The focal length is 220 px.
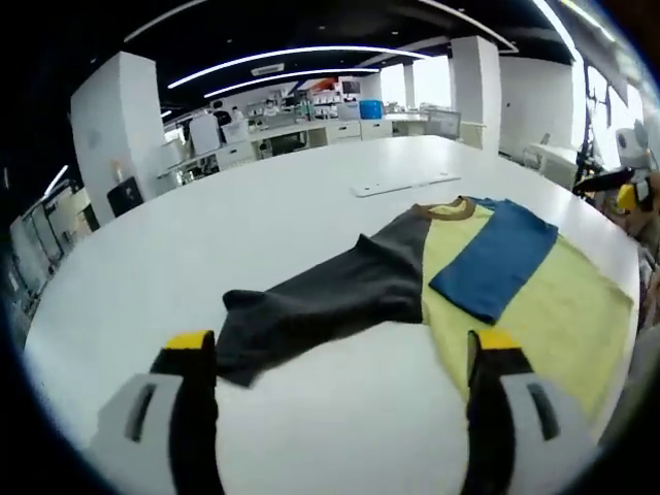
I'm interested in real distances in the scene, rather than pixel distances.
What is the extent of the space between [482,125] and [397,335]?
403.4 cm

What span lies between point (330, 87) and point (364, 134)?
493.3cm

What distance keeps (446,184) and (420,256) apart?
29.4cm

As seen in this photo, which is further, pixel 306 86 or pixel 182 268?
pixel 306 86

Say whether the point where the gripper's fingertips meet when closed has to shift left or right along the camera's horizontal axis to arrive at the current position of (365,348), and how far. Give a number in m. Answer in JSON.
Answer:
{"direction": "right", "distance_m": 0.026}

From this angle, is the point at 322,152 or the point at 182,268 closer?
the point at 182,268

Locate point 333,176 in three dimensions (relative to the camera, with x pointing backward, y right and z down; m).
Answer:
(-0.555, -0.014, -0.173)

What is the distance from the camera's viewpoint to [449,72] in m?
3.62

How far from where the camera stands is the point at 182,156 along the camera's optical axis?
174.9 cm

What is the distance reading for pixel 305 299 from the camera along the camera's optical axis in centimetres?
21.4

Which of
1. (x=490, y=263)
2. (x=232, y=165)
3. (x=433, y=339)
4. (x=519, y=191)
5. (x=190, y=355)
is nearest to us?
(x=190, y=355)

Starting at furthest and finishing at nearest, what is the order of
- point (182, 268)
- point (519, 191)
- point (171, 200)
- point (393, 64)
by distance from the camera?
point (393, 64)
point (171, 200)
point (519, 191)
point (182, 268)

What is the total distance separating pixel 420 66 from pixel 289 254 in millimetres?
6829

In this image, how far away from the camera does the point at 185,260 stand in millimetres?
315

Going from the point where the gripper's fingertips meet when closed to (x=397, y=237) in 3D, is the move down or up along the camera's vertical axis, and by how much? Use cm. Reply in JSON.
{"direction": "up", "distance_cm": 5.7}

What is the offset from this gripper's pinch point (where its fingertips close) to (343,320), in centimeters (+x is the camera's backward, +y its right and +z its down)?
(-7.2, 0.7, 2.3)

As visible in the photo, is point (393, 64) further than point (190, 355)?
Yes

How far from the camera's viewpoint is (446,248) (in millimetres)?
271

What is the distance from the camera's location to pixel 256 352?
0.17 m

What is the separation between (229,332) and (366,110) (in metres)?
2.86

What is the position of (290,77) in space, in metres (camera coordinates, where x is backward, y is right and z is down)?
(-5.027, -1.461, -4.931)

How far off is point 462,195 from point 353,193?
0.24 m

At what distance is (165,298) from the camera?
9.47 inches

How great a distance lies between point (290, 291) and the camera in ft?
0.77

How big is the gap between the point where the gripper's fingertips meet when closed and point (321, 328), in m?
0.07

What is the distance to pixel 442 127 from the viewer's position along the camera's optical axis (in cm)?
224.8

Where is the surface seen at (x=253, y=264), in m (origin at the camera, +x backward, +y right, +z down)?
(-0.289, -0.121, 0.031)
